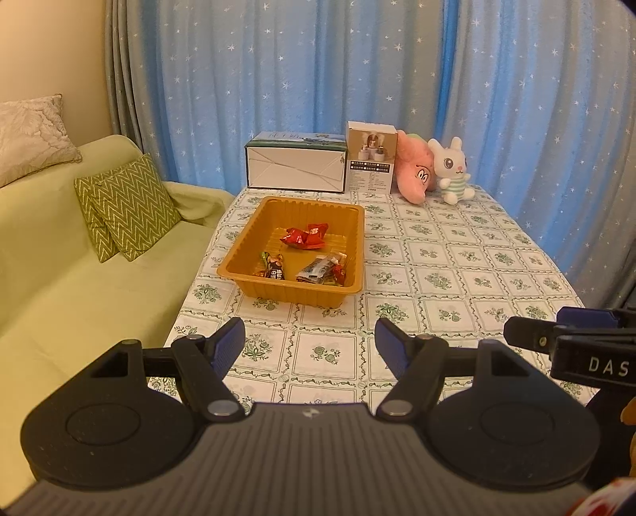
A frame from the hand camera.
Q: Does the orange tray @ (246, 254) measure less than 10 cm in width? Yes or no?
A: no
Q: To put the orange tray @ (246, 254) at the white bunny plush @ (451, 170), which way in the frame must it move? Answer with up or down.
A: up
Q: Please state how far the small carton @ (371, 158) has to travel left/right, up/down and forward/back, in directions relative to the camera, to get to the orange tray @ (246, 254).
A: left: 27.6 cm, then down: 25.6 cm, then back: 26.3 cm
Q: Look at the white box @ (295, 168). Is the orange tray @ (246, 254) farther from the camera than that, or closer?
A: closer
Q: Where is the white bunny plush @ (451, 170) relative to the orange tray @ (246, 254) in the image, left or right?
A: right
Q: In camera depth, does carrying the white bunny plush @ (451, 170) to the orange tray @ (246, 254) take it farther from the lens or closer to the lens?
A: closer
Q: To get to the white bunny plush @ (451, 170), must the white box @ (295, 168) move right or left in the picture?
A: right
